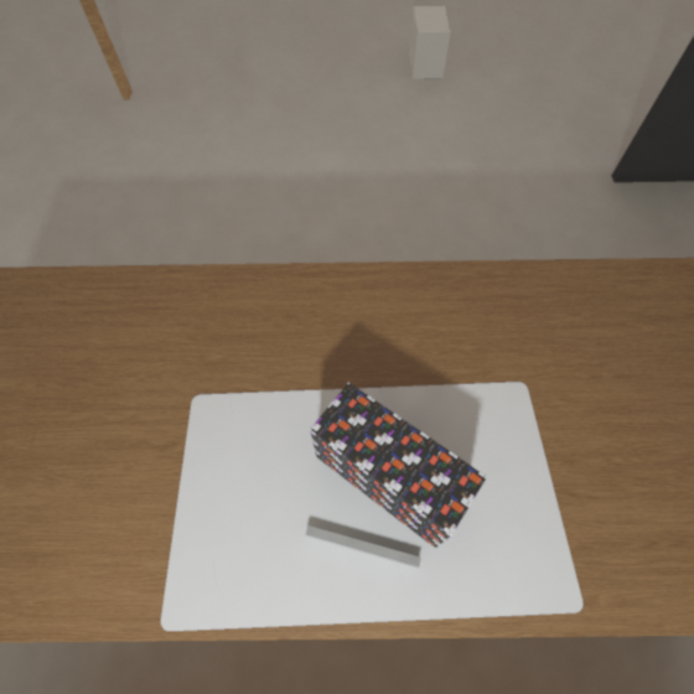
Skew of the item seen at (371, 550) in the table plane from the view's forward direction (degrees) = 74°
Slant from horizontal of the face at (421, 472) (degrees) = 0°
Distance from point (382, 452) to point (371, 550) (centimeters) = 18.2 cm
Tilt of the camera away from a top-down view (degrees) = 30°
